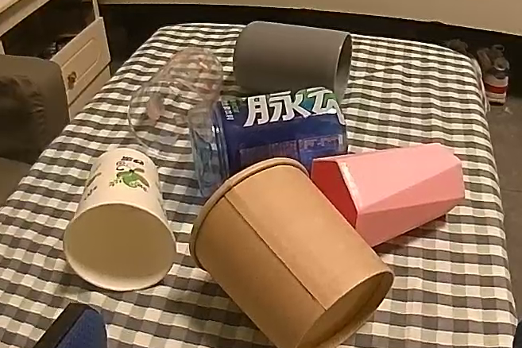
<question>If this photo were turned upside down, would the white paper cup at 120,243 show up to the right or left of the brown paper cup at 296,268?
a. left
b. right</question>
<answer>b</answer>
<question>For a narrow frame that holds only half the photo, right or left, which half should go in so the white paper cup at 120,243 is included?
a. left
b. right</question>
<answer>a</answer>
